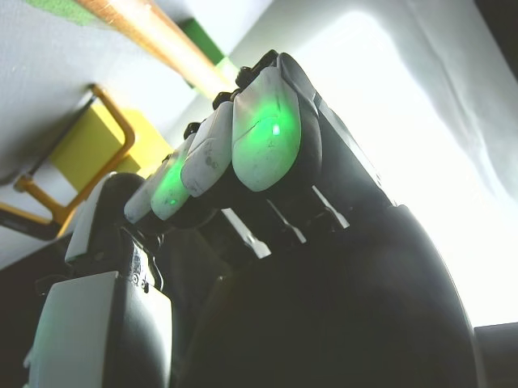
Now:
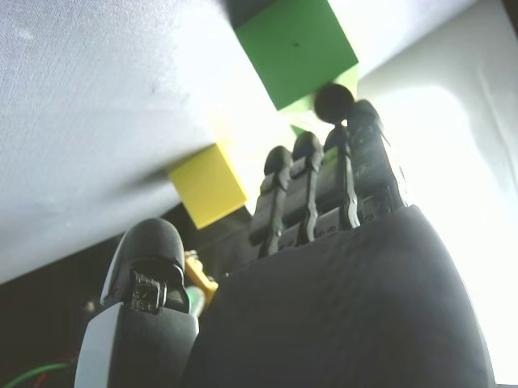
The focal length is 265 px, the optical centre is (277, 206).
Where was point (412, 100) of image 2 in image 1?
[329, 25]
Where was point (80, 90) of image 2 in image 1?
out of view
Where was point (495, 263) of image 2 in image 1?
[454, 193]
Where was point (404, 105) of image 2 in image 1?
[322, 33]
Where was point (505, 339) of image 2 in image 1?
[480, 271]
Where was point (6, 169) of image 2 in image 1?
out of view
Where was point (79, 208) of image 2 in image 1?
out of view
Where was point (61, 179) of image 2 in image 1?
out of view
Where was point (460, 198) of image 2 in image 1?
[403, 129]
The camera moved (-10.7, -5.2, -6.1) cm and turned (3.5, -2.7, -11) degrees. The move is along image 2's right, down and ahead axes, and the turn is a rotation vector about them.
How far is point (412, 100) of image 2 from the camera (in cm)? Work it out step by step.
Match in image 1: (329, 25)
Lens distortion: small
With the camera's turn undone = (329, 25) rotated by (-3.5, 2.7, 11) degrees = (371, 59)
Shift in x = 371 - 412 = -41 px
Pixels from centre = 371 - 277 = 94 px
Depth = (focal length · move right - pixels from centre · move ahead) / shift = (265 · (-10.7) - 94 · (-6.1)) / (-41) = (-2835.5 - (-573.4)) / (-41) = -2262.1 / (-41) = 55.2 cm
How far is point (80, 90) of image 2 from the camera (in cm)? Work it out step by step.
Match in image 1: out of view, so can't triangulate
Estimated depth ≈ 16.0 cm
